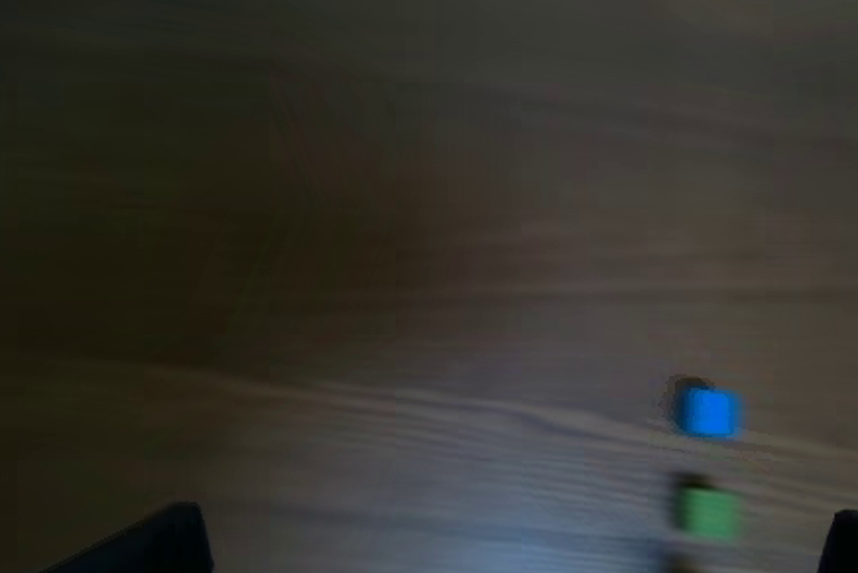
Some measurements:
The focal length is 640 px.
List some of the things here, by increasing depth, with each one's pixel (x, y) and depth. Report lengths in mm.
green cube: [703, 512]; 378 mm
blue cube: [711, 414]; 394 mm

